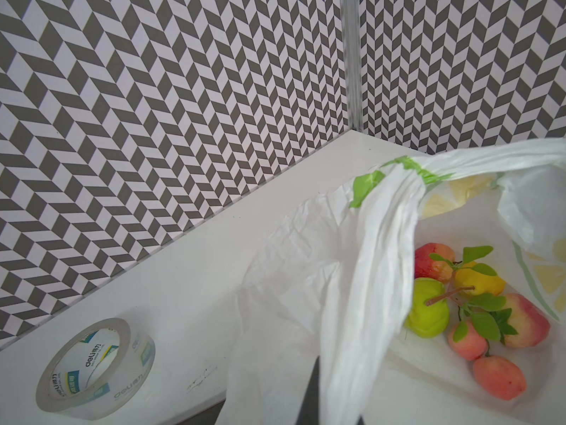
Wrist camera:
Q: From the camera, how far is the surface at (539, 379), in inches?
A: Estimated at 7.8 in.
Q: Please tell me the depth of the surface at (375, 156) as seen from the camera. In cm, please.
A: That's 58.2 cm.
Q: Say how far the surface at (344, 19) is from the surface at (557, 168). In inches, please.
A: About 24.7 in.
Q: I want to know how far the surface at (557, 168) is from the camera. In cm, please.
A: The depth is 8.4 cm.
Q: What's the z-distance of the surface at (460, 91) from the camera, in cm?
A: Depth: 45.5 cm.
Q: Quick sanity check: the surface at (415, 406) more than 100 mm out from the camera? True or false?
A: true
